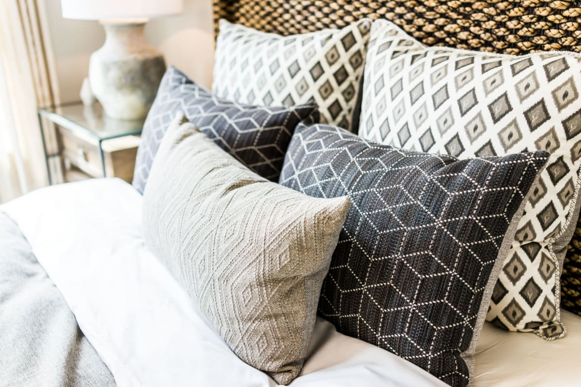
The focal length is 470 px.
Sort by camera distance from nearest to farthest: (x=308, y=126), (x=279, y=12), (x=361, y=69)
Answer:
(x=308, y=126) → (x=361, y=69) → (x=279, y=12)

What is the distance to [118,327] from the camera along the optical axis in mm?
794

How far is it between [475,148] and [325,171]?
27cm

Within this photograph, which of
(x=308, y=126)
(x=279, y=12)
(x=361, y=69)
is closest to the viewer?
(x=308, y=126)

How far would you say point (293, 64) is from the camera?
128 cm

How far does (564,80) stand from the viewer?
801 mm

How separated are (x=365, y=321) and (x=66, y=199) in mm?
821

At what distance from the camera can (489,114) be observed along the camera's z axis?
2.79 ft

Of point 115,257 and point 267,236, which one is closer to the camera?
point 267,236

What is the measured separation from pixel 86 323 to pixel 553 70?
3.01 ft

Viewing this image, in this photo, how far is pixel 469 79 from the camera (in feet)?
2.93

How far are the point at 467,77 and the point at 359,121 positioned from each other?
37cm

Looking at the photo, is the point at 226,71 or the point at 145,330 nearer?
the point at 145,330

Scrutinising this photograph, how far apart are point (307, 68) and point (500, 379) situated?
858 millimetres

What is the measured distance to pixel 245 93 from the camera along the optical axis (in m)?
1.36

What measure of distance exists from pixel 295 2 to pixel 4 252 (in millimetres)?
1107

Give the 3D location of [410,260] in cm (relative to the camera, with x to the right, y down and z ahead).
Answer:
(19, 10, 74)

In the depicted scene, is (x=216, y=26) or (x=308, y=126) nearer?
(x=308, y=126)

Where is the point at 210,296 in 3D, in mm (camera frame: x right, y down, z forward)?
(-129, 167, 767)

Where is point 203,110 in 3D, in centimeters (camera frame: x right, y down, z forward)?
(-23, -21, 122)

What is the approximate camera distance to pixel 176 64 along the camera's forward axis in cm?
219

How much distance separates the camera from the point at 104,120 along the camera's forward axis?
178cm

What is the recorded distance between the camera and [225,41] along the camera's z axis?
4.85 ft
